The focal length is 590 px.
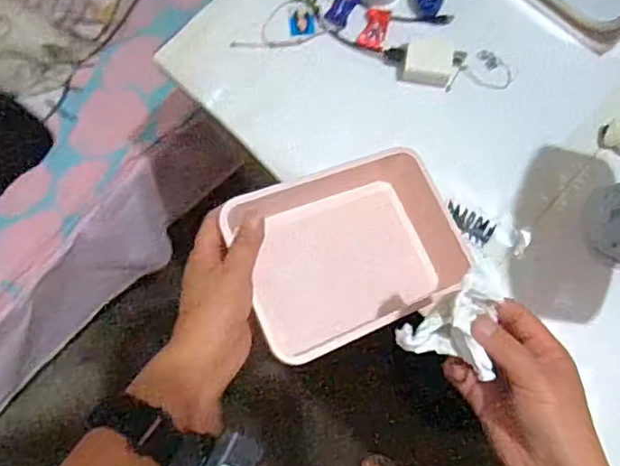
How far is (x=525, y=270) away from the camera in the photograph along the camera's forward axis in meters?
0.61

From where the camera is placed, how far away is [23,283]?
0.93 m

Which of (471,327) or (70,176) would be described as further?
(70,176)

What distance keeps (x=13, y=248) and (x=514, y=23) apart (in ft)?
2.60

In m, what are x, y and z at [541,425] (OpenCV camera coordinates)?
(0.150, 0.124, 0.377)

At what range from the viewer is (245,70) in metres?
0.64

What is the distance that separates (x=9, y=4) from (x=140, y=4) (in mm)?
192

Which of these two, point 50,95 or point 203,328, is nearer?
point 203,328

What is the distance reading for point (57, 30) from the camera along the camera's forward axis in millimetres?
904

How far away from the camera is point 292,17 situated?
2.146 feet

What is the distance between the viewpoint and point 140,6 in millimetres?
981

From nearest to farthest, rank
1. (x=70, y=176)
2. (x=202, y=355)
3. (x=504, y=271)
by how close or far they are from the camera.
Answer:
(x=202, y=355), (x=504, y=271), (x=70, y=176)

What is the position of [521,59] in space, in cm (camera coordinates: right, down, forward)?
(23.5, -19.4, 64.1)

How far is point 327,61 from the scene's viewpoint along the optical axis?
2.117 ft

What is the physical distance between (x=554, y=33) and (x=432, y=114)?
0.544ft

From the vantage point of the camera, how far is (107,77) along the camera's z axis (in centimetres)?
97.5

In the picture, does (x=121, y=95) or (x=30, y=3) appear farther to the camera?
(x=121, y=95)

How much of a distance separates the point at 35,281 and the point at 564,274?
0.76 metres

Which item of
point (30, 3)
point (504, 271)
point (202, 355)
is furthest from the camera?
point (30, 3)

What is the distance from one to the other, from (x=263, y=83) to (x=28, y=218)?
20.64 inches

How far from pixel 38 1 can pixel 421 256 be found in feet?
2.27

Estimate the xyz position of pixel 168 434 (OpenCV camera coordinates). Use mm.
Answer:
(-86, 123, 368)

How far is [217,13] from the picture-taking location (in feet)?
2.13
